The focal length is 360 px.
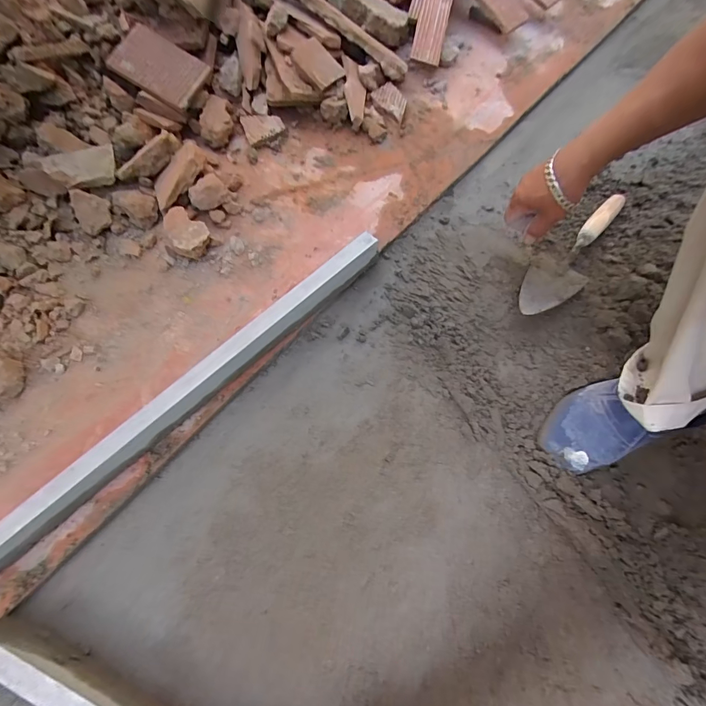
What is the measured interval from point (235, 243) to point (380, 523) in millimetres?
495

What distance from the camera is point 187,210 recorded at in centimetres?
65.9

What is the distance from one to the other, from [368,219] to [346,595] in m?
0.57

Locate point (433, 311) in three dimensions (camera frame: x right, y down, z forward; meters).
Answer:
(0.131, -0.064, 0.569)

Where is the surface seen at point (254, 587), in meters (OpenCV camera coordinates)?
(-0.121, 0.295, 0.453)

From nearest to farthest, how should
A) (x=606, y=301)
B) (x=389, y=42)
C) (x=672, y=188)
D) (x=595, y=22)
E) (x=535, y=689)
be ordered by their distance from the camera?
1. (x=535, y=689)
2. (x=606, y=301)
3. (x=672, y=188)
4. (x=389, y=42)
5. (x=595, y=22)

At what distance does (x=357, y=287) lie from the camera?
0.60 meters

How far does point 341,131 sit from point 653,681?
0.94 metres

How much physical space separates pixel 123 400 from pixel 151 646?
318mm

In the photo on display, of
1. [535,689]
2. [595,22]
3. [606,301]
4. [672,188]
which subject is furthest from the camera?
[595,22]

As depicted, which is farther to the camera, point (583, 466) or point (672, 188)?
point (672, 188)

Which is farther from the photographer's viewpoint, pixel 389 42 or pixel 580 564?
pixel 389 42

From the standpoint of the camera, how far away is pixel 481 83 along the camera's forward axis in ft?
2.50

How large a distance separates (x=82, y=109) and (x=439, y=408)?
31.33 inches

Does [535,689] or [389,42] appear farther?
[389,42]

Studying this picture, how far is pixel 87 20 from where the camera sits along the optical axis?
2.249 ft

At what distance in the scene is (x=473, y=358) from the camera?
1.762 feet

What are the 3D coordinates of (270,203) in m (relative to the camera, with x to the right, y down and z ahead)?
(-0.140, -0.261, 0.666)

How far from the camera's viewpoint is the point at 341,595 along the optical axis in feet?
1.45

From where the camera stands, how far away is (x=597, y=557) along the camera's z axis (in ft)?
1.33

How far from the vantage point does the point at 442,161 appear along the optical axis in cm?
67.8

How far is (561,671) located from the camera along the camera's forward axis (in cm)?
39.2

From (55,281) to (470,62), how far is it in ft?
2.95
